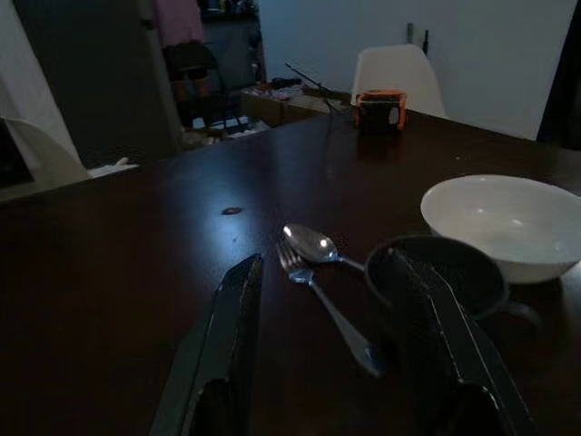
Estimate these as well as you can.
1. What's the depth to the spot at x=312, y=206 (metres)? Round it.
approx. 0.51 m
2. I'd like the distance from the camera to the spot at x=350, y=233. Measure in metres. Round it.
approx. 0.45 m
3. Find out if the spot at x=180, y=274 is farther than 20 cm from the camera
yep
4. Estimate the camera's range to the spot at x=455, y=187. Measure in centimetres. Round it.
approx. 43 cm
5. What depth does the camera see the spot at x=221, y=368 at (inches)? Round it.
approx. 3 in
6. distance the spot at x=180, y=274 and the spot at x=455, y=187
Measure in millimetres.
approx. 328 mm
